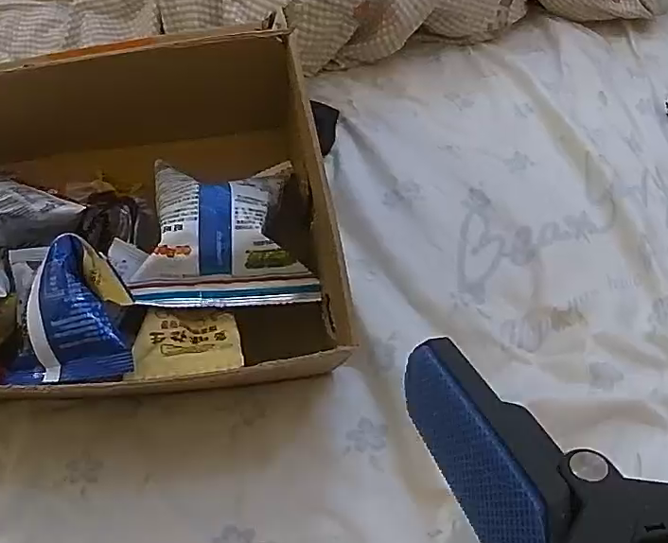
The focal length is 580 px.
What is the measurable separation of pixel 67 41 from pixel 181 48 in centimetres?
34.1

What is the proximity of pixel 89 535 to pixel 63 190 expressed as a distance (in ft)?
0.762

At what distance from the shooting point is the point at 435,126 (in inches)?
19.19

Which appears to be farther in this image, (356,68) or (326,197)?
(356,68)

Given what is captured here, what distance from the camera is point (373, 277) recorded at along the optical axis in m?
0.389

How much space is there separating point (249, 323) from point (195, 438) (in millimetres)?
77

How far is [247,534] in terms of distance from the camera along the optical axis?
279 mm

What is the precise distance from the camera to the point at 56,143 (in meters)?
0.363

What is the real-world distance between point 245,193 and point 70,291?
11.1cm

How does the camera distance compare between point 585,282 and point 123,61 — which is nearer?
point 123,61

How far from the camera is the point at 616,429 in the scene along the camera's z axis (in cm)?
29.8

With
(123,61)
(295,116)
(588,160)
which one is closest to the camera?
(123,61)

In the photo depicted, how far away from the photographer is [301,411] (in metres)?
0.328

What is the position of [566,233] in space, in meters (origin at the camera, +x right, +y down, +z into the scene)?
(0.168, -0.021, 0.395)

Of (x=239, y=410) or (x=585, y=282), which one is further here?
(x=585, y=282)

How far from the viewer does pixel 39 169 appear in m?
0.371

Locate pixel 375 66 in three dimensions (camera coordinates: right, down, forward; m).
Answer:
(0.047, -0.199, 0.557)

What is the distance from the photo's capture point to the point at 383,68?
1.814 ft

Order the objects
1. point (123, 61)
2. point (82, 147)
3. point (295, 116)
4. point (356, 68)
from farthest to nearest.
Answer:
point (356, 68), point (82, 147), point (295, 116), point (123, 61)

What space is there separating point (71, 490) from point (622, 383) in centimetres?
31.6

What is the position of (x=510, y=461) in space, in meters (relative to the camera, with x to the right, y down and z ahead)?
(0.029, 0.030, 0.085)

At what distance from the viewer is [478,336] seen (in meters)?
0.353

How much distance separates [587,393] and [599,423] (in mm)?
19
